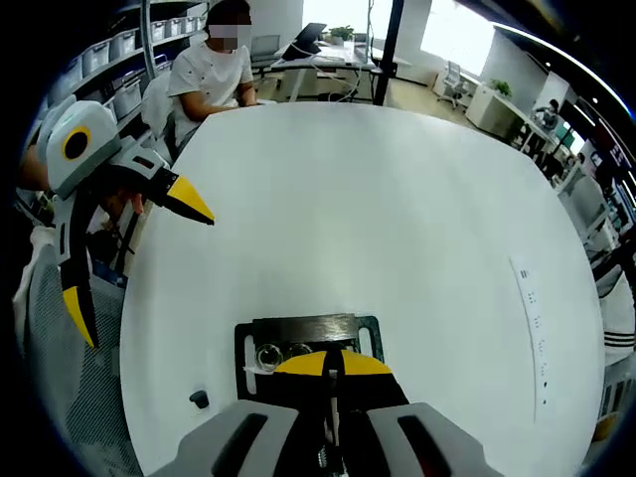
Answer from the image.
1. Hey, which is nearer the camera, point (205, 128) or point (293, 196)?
Point (293, 196)
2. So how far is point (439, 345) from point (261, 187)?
Approximately 11.8 inches
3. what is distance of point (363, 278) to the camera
Approximately 8.7 inches
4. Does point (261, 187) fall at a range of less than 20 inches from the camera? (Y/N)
Y
